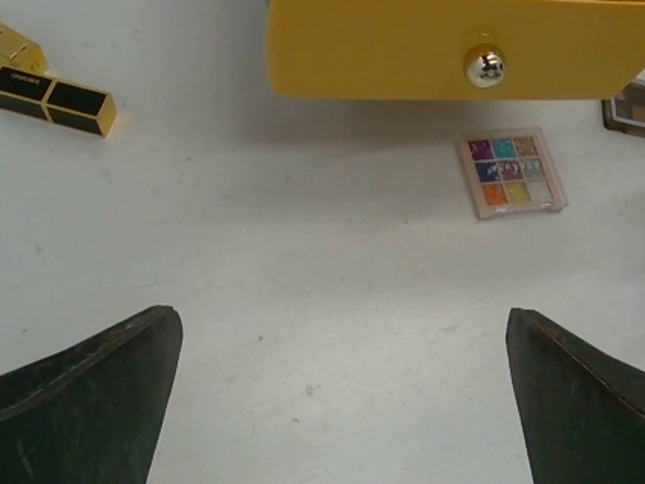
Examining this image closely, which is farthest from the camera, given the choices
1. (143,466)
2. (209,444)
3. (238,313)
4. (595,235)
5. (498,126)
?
(498,126)

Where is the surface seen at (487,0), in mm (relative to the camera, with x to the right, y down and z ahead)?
(80, -117, 288)

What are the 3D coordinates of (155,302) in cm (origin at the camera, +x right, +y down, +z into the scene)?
(-10.4, 3.8, 38.2)

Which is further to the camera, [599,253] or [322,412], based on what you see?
[599,253]

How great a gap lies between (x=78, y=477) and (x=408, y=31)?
0.853ft

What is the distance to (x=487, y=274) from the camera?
418mm

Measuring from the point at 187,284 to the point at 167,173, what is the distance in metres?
0.082

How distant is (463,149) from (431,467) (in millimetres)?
232

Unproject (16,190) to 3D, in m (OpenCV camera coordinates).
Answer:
(-0.198, -0.033, 0.401)

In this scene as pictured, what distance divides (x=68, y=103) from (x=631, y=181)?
42.3 cm

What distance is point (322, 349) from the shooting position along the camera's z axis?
0.382 metres

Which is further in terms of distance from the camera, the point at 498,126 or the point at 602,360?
the point at 498,126

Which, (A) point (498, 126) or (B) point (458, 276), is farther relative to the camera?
(A) point (498, 126)

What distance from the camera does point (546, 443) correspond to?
4.55 inches

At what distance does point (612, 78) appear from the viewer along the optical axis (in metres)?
0.350

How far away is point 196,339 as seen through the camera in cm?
37.5

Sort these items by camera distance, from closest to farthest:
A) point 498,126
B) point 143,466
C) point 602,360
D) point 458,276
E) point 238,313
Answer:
1. point 602,360
2. point 143,466
3. point 238,313
4. point 458,276
5. point 498,126

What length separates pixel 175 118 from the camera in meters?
0.438

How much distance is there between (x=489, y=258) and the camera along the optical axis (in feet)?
1.389

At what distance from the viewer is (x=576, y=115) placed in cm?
48.8

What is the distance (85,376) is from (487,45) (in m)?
0.275

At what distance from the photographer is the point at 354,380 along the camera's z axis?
0.376 m

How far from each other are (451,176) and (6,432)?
39.7cm
